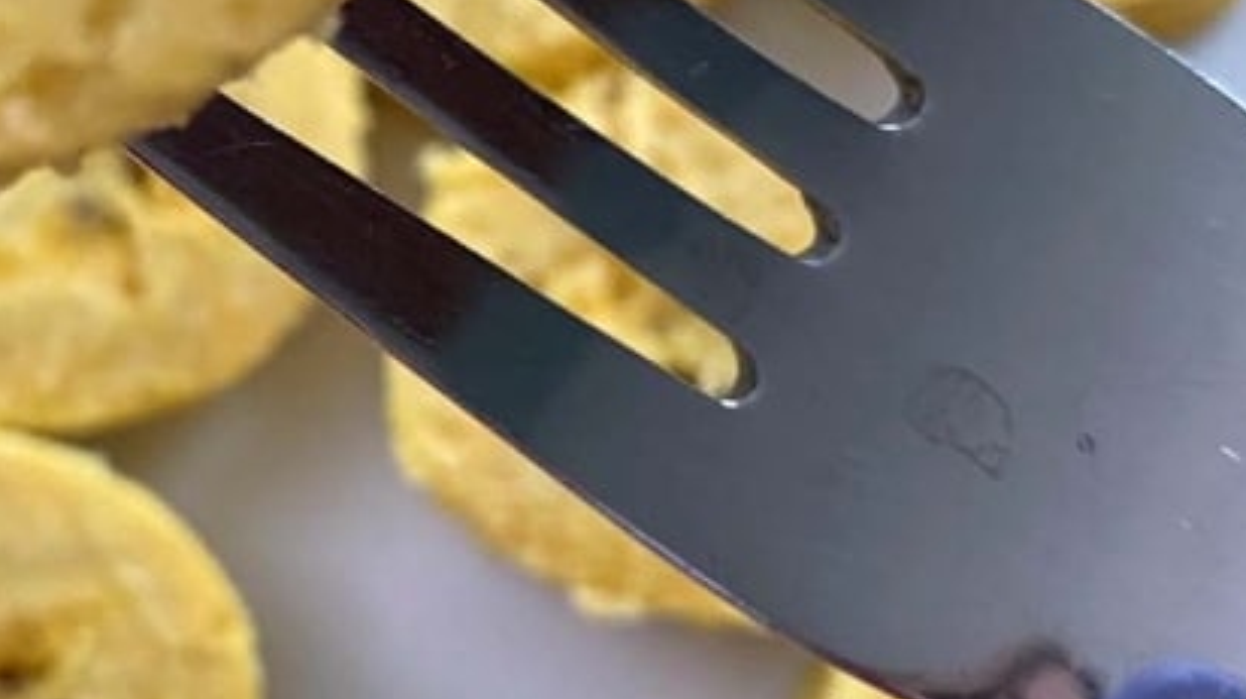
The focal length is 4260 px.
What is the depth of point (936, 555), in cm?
15.3
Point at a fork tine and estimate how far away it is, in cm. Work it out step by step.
Location: (461, 322)
Edges: (179, 125), (724, 503)
Size in the image = √((724 − 179)² + (503 − 125)²) = 663 px
True size ≈ 2.4 cm
Depth = focal length × true size ÷ size in the image = 4260 × 2.4 ÷ 663 = 15.4 cm
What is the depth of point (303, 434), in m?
0.205
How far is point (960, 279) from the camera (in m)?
0.153
